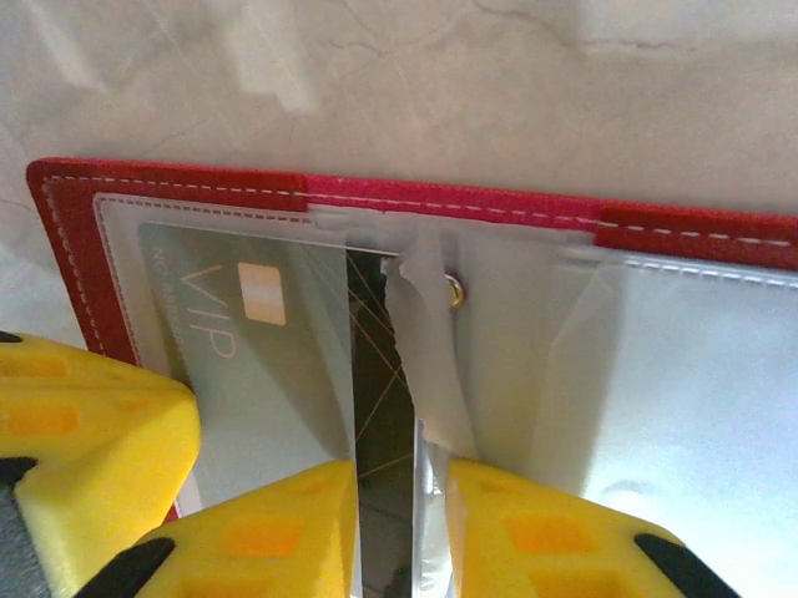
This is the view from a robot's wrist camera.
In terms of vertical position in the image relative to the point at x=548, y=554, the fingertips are further up.
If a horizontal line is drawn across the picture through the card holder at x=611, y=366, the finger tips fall below it.
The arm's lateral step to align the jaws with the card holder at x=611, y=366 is 3 cm right.
